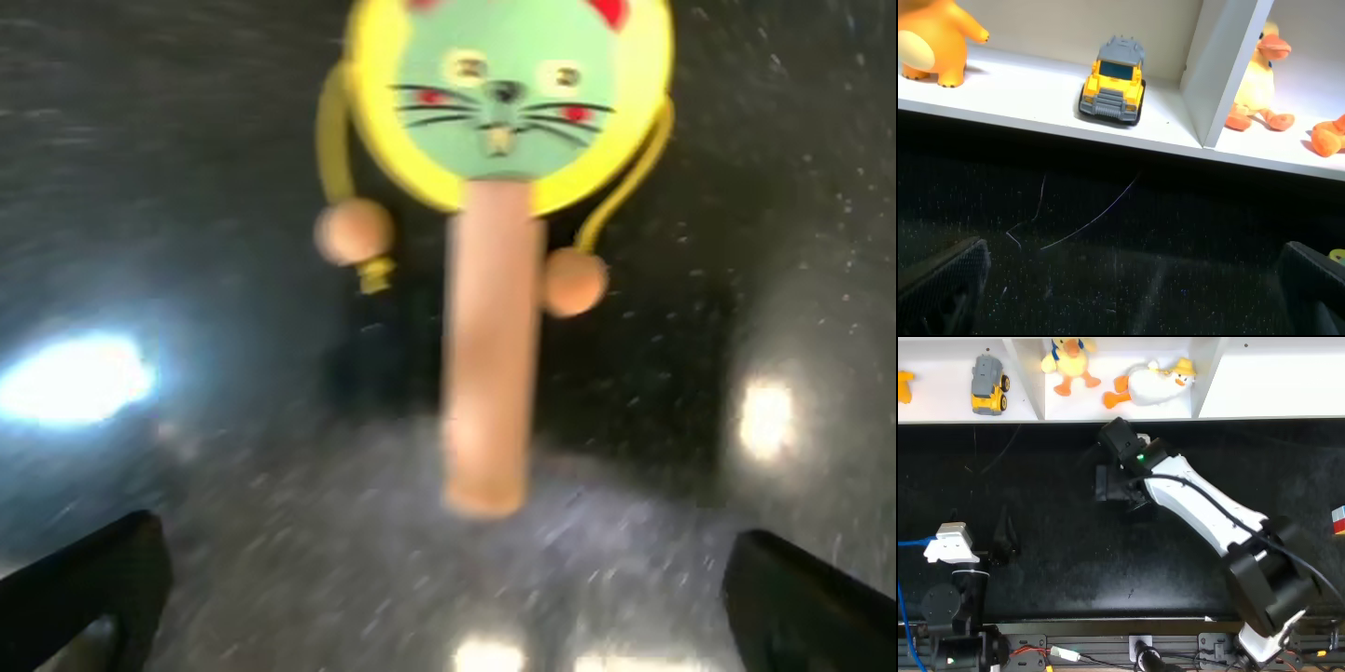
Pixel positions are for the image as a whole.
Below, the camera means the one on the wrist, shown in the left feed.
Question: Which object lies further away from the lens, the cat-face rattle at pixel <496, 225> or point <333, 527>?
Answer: Point <333, 527> is more distant.

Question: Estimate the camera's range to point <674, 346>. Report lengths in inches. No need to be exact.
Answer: The camera is 5 in from point <674, 346>.

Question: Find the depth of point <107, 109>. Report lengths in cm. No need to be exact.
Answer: It's 12 cm away.

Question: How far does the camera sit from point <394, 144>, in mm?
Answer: Close to 97 mm.

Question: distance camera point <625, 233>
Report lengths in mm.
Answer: The depth is 111 mm.

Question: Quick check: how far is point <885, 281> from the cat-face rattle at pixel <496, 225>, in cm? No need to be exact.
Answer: They're about 7 cm apart.

